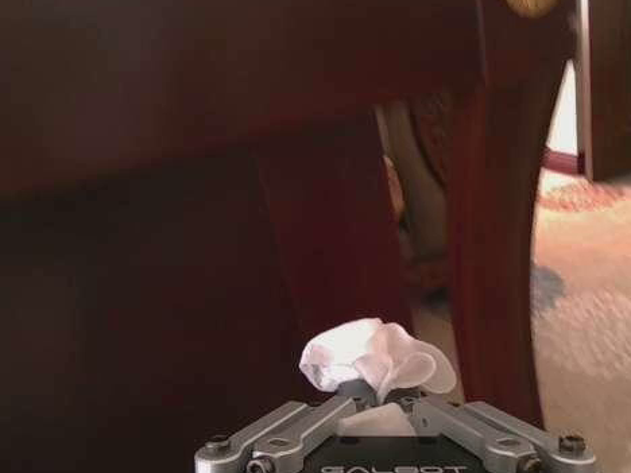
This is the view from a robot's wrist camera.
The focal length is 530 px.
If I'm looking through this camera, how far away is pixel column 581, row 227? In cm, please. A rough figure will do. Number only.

162

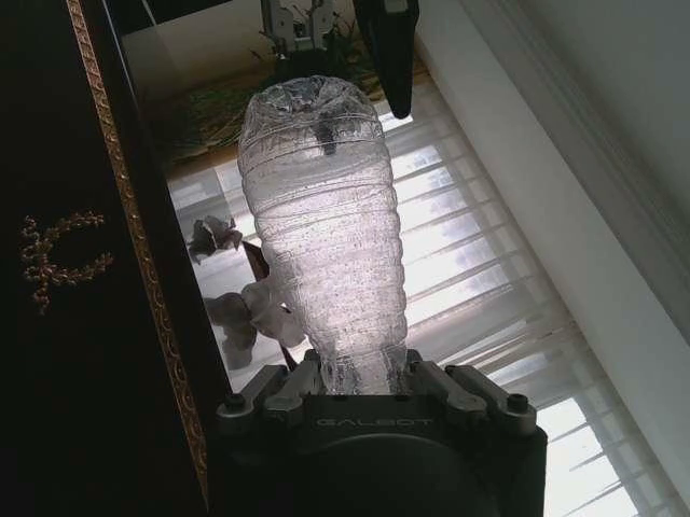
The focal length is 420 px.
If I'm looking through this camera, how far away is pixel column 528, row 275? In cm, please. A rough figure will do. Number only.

211

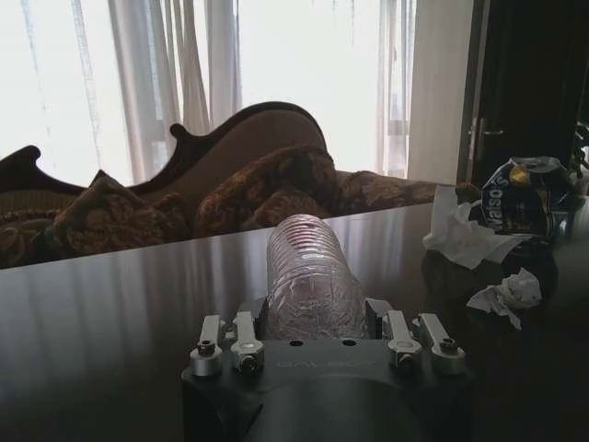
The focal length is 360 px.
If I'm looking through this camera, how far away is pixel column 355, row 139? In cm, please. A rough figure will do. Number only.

279

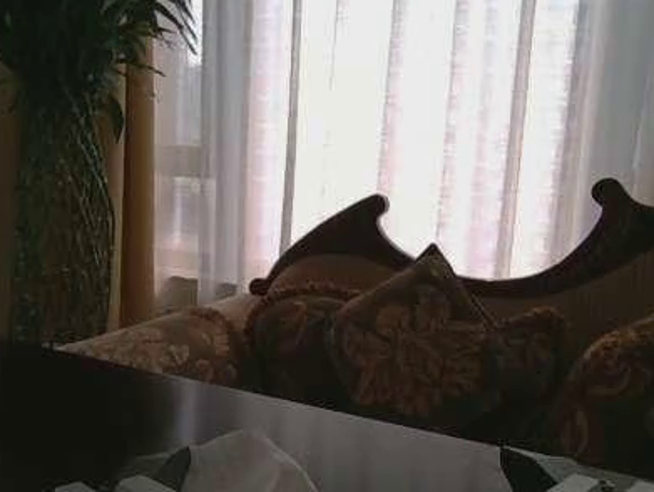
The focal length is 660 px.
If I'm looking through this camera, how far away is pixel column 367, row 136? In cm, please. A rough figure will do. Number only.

228

